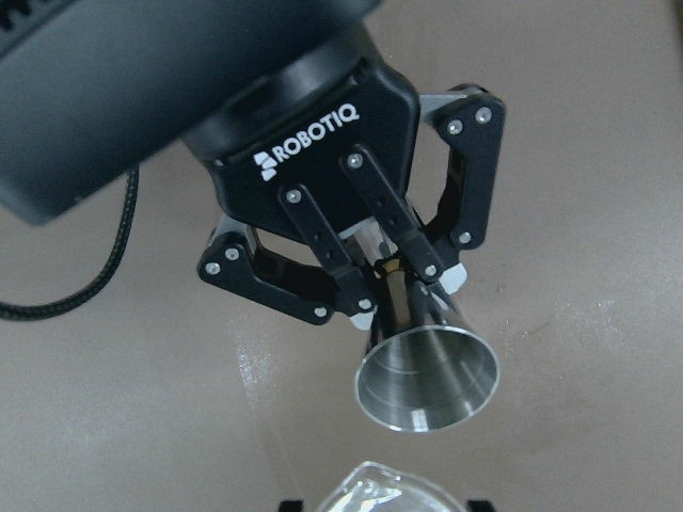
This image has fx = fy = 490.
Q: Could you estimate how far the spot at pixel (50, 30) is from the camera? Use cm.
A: 8.8
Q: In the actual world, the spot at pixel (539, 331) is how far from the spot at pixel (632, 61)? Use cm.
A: 19.2
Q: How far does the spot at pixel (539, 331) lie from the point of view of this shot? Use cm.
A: 34.6
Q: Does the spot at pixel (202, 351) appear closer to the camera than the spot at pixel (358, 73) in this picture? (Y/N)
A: N
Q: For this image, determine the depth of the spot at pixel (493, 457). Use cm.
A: 35.5
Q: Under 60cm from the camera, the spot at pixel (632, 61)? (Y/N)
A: Y
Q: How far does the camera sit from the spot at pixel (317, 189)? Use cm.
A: 13.2
